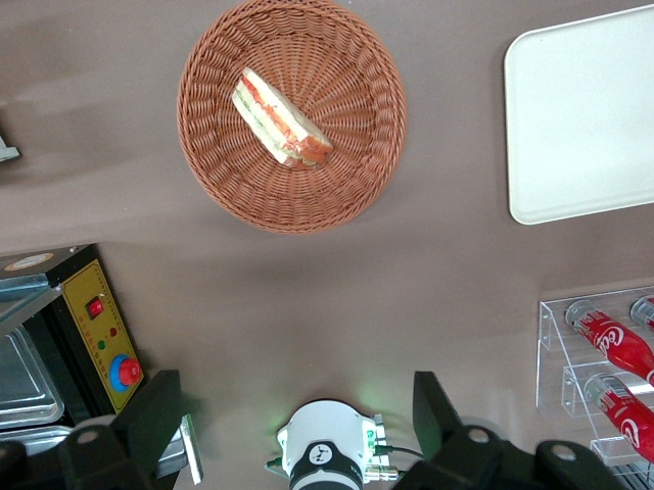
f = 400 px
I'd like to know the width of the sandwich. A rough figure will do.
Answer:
Width-wise, the sandwich comes in at 60 mm.
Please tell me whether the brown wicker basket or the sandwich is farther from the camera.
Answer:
Of the brown wicker basket and the sandwich, the camera is farther from the brown wicker basket.
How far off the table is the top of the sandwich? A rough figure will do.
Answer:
The top of the sandwich is 131 mm above the table.
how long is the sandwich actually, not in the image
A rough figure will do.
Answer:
The longest measurement of the sandwich is around 140 mm.
